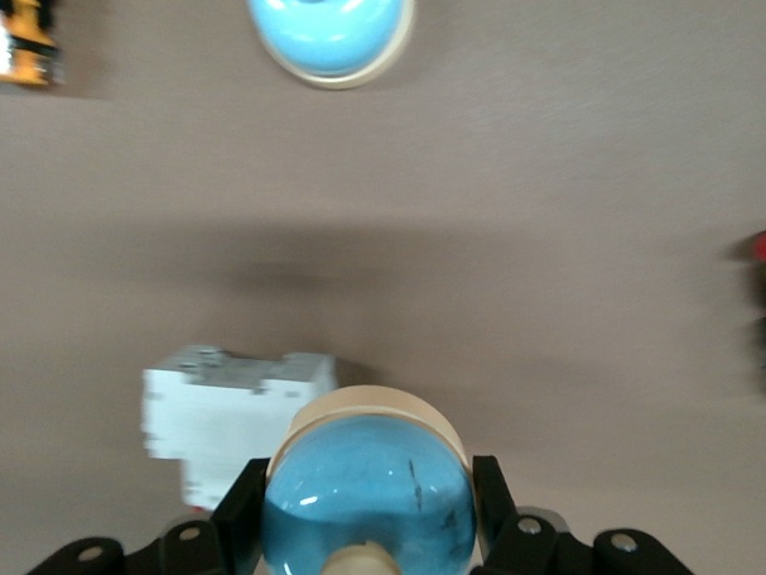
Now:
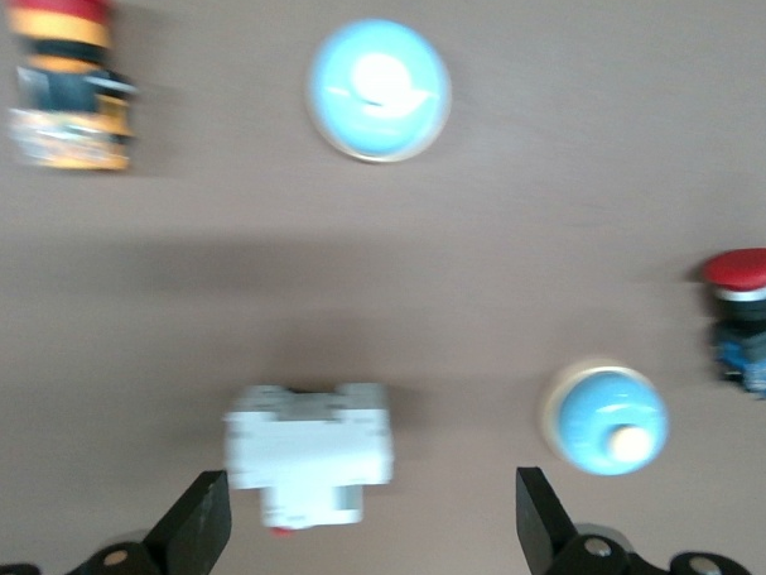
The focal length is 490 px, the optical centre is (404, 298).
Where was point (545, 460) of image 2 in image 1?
[530, 468]
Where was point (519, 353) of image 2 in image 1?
[501, 334]
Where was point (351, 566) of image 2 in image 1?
hidden
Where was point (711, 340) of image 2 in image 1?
[759, 339]
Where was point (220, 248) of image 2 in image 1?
[155, 183]
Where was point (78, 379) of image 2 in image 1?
[12, 321]
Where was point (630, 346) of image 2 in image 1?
[647, 339]
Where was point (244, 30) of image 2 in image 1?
out of view
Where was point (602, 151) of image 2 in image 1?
[623, 78]
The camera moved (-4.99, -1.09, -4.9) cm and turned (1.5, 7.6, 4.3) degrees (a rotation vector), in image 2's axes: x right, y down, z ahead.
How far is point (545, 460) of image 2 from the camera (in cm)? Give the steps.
Match in image 1: (530, 468)
Lens distortion: small
Without the rotation = (530, 468) rotated by (-1.5, -7.6, -4.3) degrees = (476, 470)
Shift in x = 476 - 545 = -69 px
Pixels from centre = 476 - 404 = 72 px
Depth = (focal length × move right - pixels from centre × move ahead) / shift = (490 × (-4.99) - 72 × (-4.9)) / (-69) = (-2445.1 - (-352.8)) / (-69) = -2092.3 / (-69) = 30.3 cm
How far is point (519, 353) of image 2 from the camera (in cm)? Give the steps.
Match in image 1: (501, 334)
Lens distortion: small
Without the rotation = (501, 334) rotated by (-1.5, -7.6, -4.3) degrees = (438, 341)
Shift in x = 438 - 519 = -81 px
Pixels from centre = 438 - 404 = 34 px
Depth = (focal length × move right - pixels from centre × move ahead) / shift = (490 × (-4.99) - 34 × (-4.9)) / (-81) = (-2445.1 - (-166.6)) / (-81) = -2278.5 / (-81) = 28.1 cm
